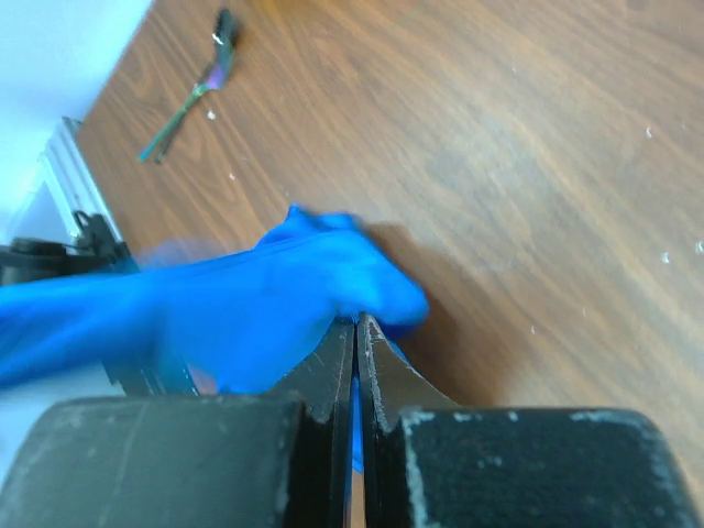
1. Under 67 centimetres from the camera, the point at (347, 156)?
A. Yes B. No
A
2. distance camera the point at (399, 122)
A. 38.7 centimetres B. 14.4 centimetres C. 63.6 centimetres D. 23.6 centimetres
A
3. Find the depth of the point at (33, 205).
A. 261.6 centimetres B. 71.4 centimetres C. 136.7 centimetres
B
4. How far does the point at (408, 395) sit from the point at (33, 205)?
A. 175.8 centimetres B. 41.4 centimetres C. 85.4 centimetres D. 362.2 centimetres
C
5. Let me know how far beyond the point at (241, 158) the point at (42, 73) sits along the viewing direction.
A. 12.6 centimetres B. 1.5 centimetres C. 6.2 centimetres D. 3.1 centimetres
A
